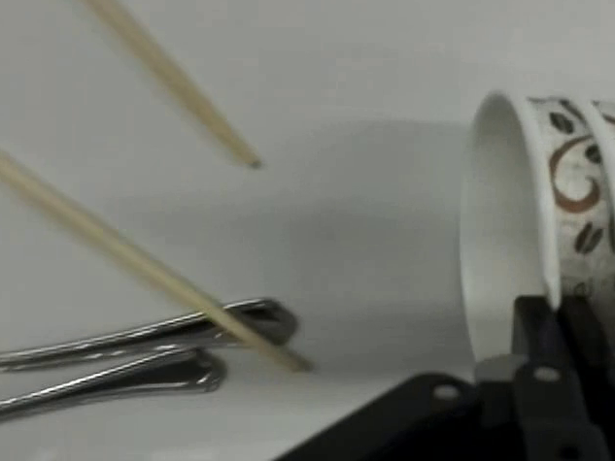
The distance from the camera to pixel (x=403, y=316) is 9.9 in.
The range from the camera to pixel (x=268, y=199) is 9.3 in.
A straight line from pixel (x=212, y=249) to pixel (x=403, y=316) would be 2.7 in long.
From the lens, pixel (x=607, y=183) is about 6.1 in away.
